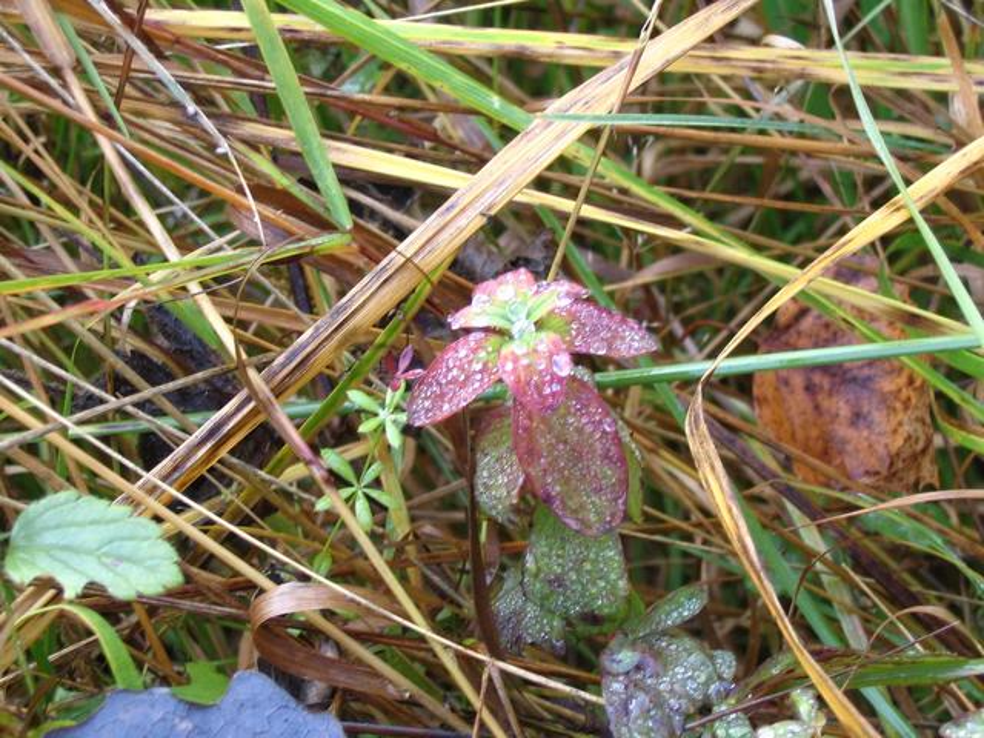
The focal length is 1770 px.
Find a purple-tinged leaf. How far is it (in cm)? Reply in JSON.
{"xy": [575, 458], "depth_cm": 33.0}
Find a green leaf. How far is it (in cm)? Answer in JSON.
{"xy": [574, 571], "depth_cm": 34.2}
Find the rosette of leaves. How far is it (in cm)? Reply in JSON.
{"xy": [540, 398], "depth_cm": 32.5}
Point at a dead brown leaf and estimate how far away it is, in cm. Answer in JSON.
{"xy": [849, 402], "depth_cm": 44.6}
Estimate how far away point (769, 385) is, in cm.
45.2
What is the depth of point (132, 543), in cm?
31.6
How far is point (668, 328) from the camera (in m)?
0.475
